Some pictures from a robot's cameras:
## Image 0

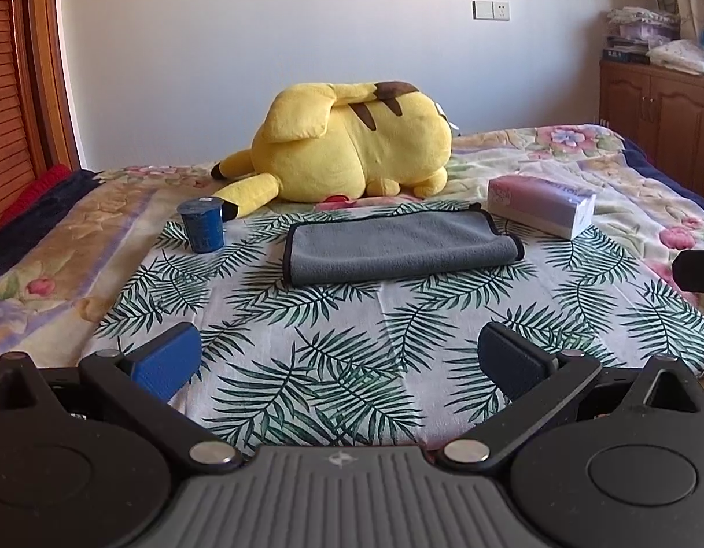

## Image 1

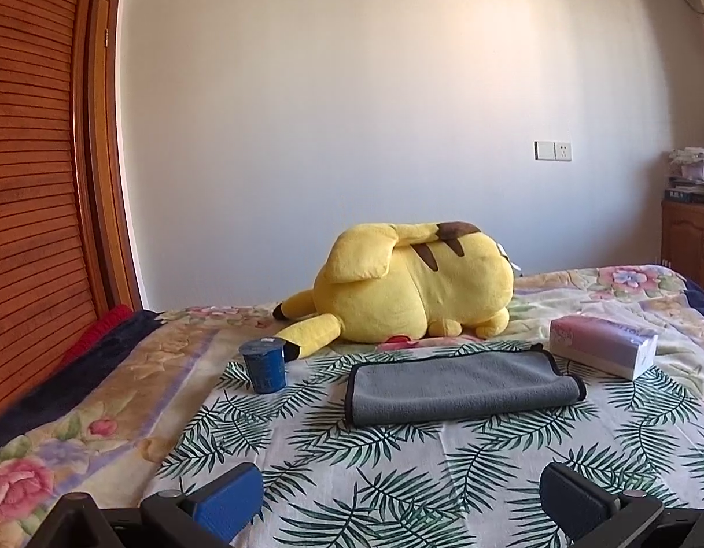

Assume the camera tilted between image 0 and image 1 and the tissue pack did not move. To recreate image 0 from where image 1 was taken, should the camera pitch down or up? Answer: down
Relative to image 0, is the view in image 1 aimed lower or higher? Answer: higher
